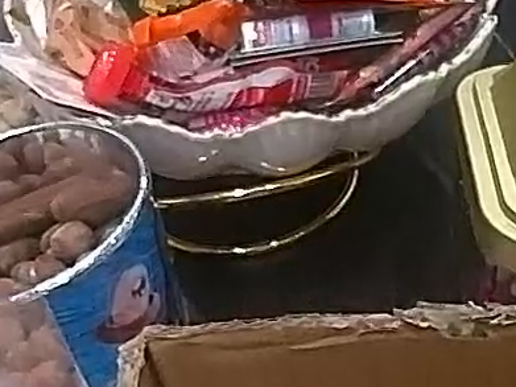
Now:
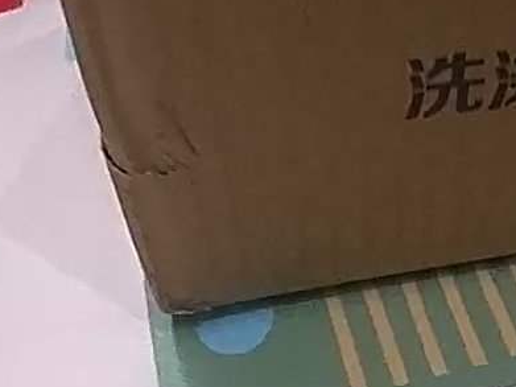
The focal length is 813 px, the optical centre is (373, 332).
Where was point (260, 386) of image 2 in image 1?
out of view
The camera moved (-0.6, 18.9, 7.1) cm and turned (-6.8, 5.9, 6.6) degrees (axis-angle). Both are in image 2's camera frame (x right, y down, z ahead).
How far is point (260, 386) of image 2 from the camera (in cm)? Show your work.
In image 1: out of view, so can't triangulate
Estimated depth ≈ 17.0 cm
